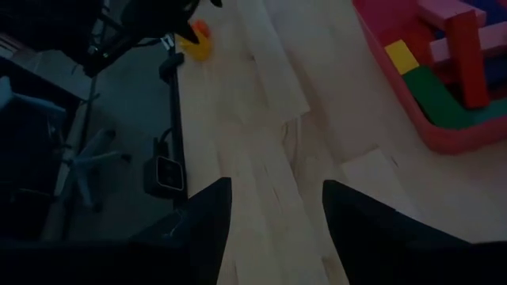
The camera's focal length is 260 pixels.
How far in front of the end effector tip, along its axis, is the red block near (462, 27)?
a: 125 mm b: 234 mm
a
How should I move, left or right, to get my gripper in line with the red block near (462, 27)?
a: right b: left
a
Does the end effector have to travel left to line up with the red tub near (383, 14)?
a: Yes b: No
b
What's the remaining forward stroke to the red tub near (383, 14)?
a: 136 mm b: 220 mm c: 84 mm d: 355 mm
b
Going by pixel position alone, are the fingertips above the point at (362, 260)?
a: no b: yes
b
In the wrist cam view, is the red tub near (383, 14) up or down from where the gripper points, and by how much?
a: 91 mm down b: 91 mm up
b
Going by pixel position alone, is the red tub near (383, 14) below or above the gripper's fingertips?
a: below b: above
b
